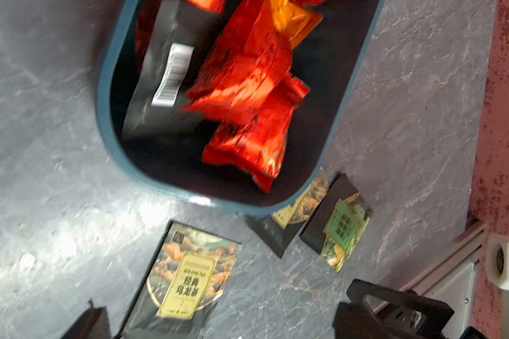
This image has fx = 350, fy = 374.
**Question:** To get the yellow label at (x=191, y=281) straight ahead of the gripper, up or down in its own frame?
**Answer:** Down.

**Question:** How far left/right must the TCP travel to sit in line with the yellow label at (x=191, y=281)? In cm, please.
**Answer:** 3 cm left.

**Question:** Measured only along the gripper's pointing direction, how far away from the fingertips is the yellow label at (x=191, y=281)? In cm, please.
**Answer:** Roughly 14 cm.

